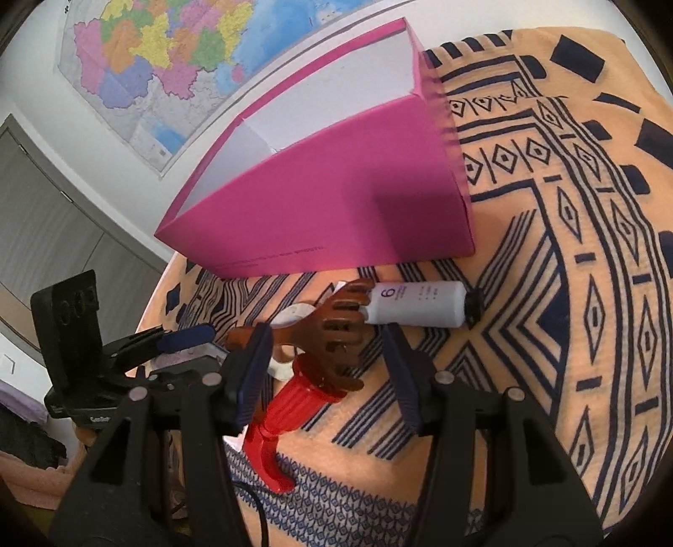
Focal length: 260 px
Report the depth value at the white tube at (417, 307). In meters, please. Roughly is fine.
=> ~0.13 meters
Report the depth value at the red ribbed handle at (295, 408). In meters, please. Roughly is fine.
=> ~0.13 meters
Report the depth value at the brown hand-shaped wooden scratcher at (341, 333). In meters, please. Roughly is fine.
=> ~0.13 meters
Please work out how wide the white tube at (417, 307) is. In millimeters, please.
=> ~23 millimeters
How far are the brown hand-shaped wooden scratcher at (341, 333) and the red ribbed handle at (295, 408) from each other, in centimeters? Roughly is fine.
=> ~5 centimeters
